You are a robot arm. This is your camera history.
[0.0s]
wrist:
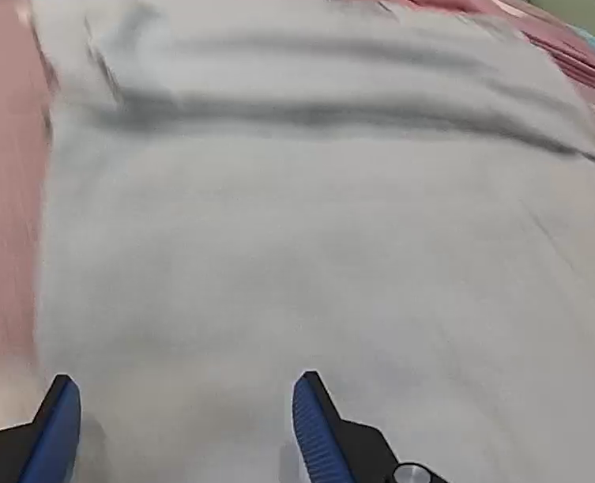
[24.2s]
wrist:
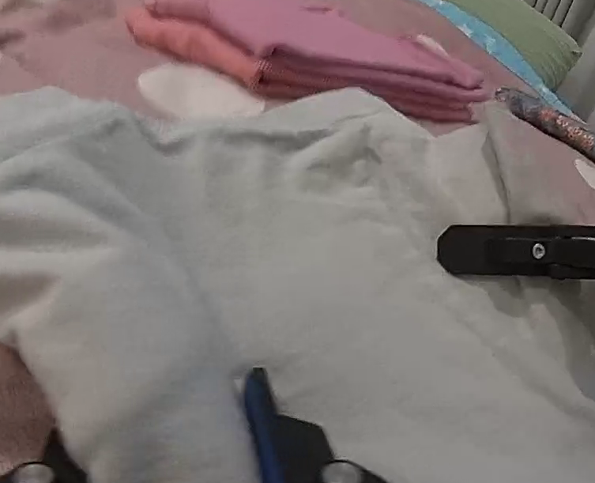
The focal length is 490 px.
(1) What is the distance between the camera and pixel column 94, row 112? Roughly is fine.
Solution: 145 millimeters.
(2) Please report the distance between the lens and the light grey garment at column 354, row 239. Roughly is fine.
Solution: 173 millimeters.
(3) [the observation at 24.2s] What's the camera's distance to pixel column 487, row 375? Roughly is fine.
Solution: 154 millimeters.
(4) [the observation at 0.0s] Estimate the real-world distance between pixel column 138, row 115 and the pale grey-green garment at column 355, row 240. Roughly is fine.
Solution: 108 millimeters.
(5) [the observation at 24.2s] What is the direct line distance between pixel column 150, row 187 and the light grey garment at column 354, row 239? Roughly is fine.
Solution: 72 millimeters.
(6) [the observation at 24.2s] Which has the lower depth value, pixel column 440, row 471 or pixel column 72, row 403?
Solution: Pixel column 72, row 403.
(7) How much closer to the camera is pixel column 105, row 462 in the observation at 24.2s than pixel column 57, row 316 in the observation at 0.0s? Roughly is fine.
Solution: 56 millimeters.
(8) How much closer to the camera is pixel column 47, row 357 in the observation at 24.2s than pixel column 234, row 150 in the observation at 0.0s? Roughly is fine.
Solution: 120 millimeters.
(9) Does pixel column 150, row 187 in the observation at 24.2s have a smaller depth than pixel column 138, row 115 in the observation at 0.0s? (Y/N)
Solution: Y.
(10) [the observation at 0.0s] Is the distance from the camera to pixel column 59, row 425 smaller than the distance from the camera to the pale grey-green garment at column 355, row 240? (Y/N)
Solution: Y.
